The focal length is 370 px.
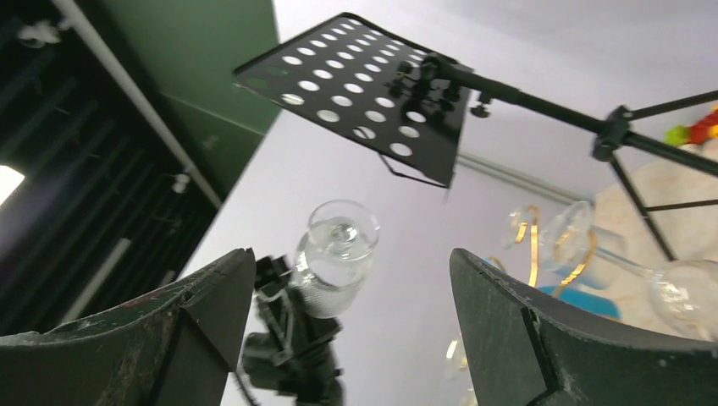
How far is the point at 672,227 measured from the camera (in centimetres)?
66.9

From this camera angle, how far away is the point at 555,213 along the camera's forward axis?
1027mm

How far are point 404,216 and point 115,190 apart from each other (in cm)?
192.9

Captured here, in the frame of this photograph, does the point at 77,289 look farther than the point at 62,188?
Yes

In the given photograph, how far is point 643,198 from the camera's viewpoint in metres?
0.780

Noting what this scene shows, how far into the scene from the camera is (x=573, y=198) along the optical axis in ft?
3.348

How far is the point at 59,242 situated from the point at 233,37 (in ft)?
4.790

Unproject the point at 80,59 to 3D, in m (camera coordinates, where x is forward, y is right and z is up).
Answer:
(1.647, -1.273, 0.665)

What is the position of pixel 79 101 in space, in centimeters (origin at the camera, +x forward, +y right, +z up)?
(173.4, -134.4, 50.1)

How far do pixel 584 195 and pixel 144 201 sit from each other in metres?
2.462

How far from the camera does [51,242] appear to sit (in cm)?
186.3

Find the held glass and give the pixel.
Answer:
[334,255]

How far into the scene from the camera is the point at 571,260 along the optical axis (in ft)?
0.987

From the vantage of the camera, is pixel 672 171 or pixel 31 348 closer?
pixel 31 348

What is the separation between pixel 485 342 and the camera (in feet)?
0.355

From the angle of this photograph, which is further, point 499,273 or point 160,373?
point 499,273

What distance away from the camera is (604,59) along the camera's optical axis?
2.168ft

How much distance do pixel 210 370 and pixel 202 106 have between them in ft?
6.859
